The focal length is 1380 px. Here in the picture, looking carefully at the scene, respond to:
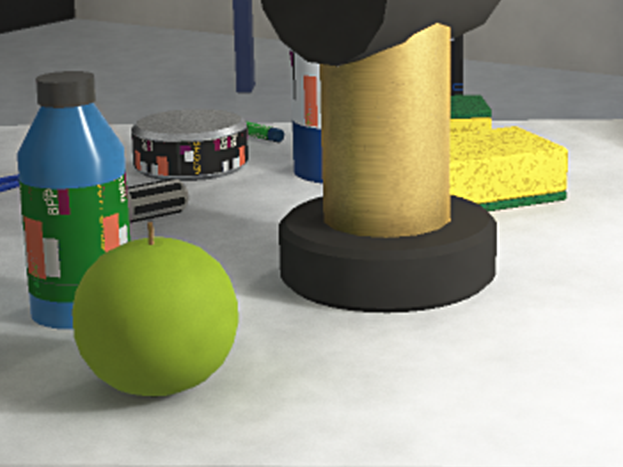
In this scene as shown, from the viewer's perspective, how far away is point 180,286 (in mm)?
612

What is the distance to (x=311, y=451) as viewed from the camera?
23.13 inches

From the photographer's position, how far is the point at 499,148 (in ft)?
2.983

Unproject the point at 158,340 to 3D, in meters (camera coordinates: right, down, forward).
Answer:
(-0.067, 0.047, 0.607)

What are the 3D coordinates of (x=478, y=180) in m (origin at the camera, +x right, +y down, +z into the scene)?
(0.108, -0.034, 0.887)

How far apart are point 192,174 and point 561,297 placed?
0.329 m

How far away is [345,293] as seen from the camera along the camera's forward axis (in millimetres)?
733

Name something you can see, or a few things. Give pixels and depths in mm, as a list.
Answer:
- can (190, 144): 974 mm

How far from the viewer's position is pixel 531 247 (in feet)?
2.716

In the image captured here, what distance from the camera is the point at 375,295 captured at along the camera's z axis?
2.389 ft

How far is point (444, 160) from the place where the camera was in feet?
2.461

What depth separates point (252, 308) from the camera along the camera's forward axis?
74.7cm

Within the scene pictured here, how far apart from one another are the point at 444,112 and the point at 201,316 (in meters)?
0.203
